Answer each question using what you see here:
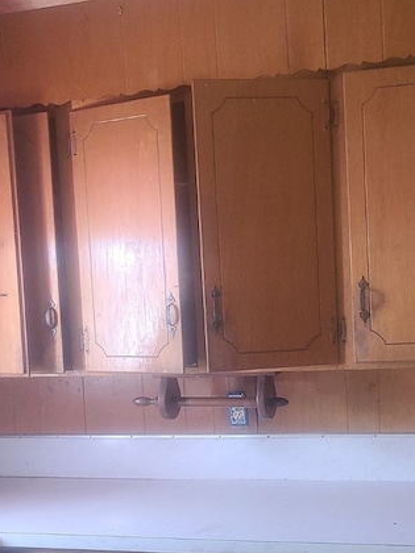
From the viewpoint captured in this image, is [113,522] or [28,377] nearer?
[113,522]

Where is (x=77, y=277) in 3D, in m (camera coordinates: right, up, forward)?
(-0.39, -0.01, 2.46)

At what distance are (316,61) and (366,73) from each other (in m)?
0.15

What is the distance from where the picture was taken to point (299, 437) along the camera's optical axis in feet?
8.07

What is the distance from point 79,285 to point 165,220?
359mm

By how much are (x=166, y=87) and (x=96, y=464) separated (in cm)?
124

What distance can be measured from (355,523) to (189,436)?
2.49ft

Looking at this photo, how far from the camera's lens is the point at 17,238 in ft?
8.15

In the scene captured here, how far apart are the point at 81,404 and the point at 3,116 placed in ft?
3.11

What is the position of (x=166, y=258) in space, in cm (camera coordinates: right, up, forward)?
(-11, 5, 228)

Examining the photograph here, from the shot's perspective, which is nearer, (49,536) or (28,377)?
(49,536)

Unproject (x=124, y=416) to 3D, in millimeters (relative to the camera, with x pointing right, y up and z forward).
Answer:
(-277, -470, 2676)

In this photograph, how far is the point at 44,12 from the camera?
8.29 feet

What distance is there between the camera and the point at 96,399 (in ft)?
8.91

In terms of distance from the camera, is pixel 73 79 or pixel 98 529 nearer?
pixel 98 529

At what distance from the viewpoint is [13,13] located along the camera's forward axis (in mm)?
2568

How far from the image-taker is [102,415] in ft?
8.87

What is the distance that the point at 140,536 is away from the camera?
6.60 feet

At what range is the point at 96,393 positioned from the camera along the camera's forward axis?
8.90 ft

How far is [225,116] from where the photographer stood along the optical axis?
222 cm

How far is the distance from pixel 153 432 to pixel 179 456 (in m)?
0.12
